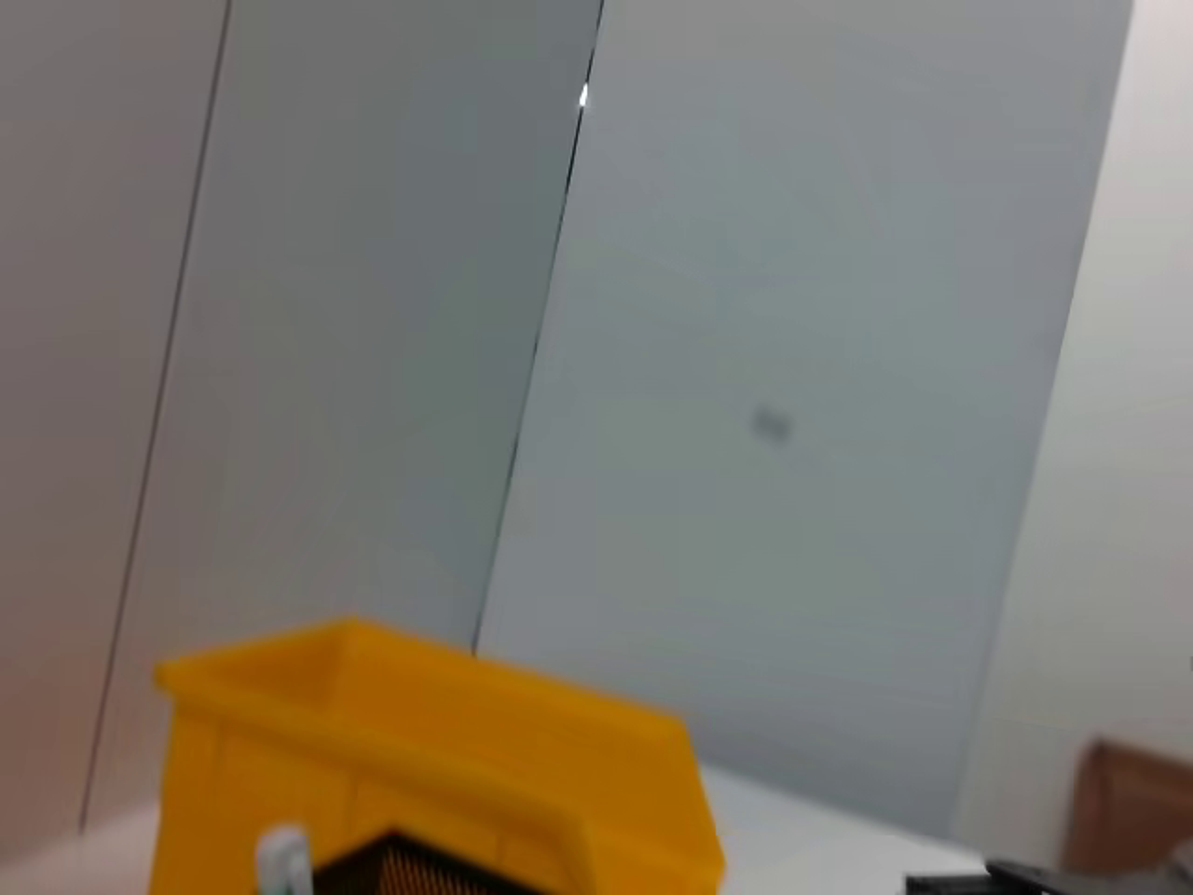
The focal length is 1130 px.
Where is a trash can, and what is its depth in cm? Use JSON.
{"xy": [429, 774], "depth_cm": 41.3}
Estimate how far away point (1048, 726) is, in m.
2.532
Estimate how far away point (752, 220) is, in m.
0.896
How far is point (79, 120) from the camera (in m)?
0.469
